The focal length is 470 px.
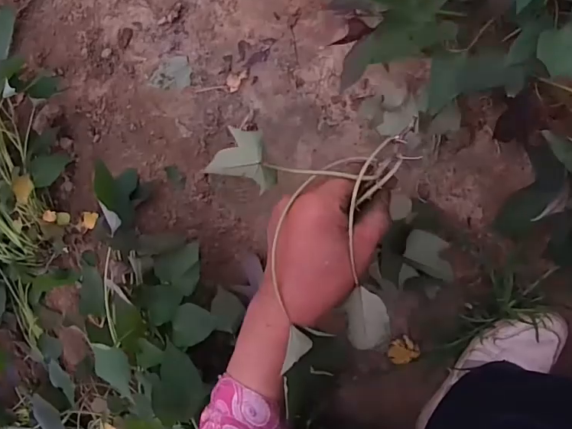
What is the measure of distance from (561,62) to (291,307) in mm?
257

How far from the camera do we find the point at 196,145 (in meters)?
0.536

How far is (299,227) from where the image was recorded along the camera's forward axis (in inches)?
12.34

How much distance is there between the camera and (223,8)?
1.684 ft

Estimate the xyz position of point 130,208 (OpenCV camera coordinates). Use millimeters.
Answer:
(-175, -4, 500)

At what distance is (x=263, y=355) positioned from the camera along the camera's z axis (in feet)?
1.061

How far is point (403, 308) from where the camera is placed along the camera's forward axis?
1.713 ft

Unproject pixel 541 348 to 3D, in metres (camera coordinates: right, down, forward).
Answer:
(0.277, 0.158, 0.459)

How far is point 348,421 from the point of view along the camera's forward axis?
0.557 metres

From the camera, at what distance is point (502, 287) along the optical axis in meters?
0.483

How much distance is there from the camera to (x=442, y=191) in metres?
0.493

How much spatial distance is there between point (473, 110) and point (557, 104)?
0.092 m

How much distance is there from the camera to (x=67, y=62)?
21.55 inches

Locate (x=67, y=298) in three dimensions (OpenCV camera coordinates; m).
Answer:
(-0.307, 0.113, 0.587)
